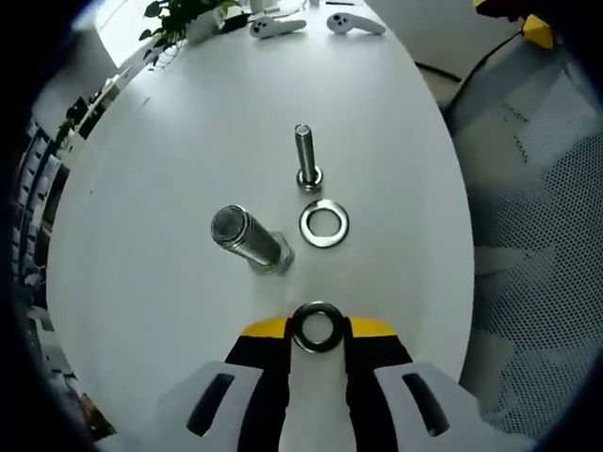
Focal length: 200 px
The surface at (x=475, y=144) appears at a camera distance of 16.5 centimeters.
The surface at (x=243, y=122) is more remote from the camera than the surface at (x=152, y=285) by 4.9 centimeters.
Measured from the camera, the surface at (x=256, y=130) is 18.2 centimeters away.
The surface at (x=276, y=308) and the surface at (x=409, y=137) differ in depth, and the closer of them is the surface at (x=276, y=308).
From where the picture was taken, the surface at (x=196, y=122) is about 19.9 centimeters away.
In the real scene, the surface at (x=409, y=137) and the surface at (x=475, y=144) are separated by 9.8 centimeters, point to point.
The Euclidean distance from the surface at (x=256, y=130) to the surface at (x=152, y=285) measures 18.9 centimeters.
